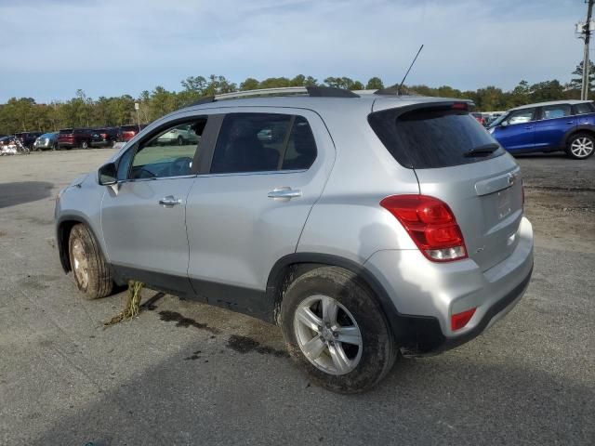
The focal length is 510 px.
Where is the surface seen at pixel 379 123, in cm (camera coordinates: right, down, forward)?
(47, -56, 288)

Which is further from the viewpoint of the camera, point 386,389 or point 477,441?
point 386,389

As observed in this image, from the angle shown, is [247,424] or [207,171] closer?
[247,424]

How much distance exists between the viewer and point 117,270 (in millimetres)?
4395

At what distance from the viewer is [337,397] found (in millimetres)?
3023

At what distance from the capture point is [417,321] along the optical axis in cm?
266

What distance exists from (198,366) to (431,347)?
160 cm

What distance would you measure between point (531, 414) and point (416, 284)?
972mm

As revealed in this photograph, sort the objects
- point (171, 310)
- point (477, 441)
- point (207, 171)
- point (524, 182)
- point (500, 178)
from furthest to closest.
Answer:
point (524, 182) → point (171, 310) → point (207, 171) → point (500, 178) → point (477, 441)

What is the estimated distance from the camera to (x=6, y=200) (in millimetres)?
11688

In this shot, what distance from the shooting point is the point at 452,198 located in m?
2.67

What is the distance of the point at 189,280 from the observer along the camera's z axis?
3.71m

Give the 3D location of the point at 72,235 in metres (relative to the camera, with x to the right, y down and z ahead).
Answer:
(-2.11, 0.12, 4.79)

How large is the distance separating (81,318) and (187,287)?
4.11 ft

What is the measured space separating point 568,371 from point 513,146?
12.9 m

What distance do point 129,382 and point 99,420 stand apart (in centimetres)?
42

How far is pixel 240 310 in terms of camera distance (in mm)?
3523

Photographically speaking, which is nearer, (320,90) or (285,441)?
(285,441)

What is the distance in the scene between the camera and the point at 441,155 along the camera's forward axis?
9.36ft

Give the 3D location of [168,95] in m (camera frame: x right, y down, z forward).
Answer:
(-15.26, -15.15, 60.44)

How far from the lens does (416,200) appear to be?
2.63 m

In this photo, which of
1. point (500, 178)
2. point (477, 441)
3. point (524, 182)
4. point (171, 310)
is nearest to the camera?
point (477, 441)

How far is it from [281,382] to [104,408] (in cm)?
105
